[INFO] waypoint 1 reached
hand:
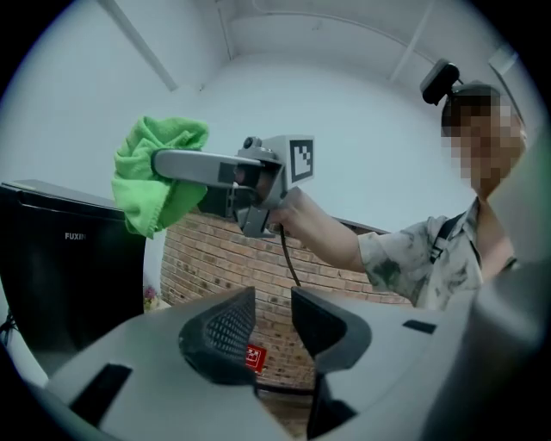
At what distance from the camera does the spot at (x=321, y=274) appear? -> approx. 0.658 metres
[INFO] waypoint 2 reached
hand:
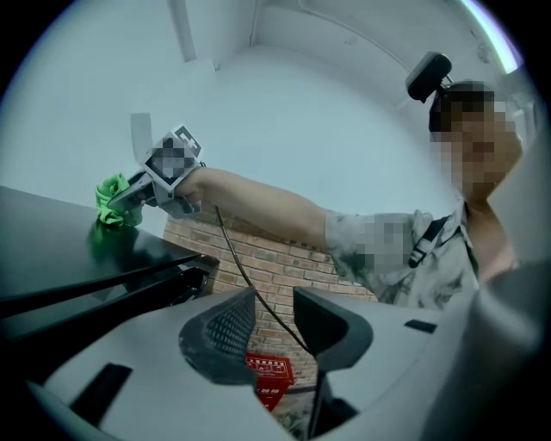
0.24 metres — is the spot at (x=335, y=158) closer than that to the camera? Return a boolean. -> false
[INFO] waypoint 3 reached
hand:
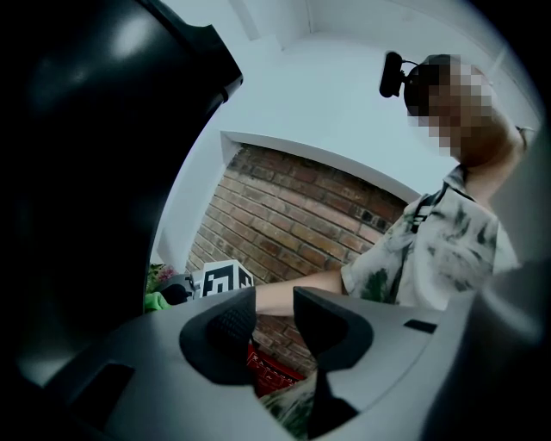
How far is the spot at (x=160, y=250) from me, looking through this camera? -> approx. 0.477 metres
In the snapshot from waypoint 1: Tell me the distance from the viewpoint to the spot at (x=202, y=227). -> approx. 0.728 metres
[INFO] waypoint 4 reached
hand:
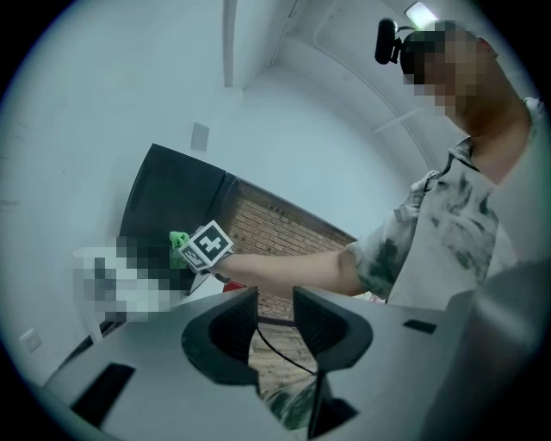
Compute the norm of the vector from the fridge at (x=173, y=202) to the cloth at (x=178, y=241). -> approx. 0.153 metres
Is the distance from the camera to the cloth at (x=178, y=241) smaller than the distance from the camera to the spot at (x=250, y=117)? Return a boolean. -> true
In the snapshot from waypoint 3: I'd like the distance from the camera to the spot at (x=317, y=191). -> approx. 0.483 metres
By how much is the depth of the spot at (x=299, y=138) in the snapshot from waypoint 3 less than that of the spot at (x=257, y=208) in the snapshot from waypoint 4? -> 0.874 metres
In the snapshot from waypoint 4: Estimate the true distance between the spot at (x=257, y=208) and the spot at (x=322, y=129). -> approx. 1.156 metres
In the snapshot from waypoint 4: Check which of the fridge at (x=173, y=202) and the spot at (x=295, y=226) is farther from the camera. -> the spot at (x=295, y=226)
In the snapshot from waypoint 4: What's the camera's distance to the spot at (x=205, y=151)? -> approx. 0.952 metres
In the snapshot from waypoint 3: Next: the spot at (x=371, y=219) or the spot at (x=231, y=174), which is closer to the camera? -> the spot at (x=371, y=219)
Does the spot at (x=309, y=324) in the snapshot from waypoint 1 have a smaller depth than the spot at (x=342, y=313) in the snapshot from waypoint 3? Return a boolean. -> false
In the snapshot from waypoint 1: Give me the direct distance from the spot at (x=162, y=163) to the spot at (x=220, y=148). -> approx. 0.708 metres
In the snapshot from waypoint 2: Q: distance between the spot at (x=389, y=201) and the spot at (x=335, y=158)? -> approx. 0.466 metres
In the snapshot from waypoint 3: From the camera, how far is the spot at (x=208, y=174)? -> approx. 0.566 metres
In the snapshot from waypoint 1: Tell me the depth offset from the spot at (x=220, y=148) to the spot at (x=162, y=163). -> approx. -0.565 metres
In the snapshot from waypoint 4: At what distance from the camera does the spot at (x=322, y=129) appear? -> approx. 1.232 metres
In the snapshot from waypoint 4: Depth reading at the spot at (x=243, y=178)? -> approx. 1.064 metres
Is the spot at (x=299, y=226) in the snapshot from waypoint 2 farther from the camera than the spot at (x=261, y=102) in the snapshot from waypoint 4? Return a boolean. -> false
